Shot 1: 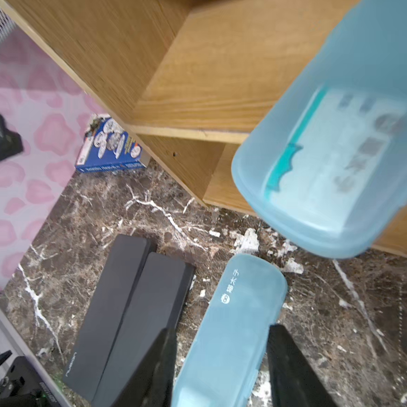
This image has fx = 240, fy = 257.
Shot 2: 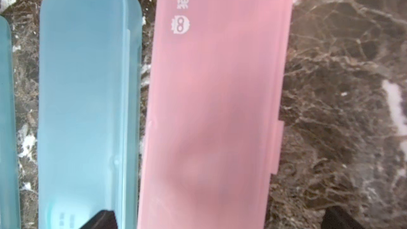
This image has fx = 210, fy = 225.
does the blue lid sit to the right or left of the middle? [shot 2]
left

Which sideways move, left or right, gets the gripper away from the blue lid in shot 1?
left

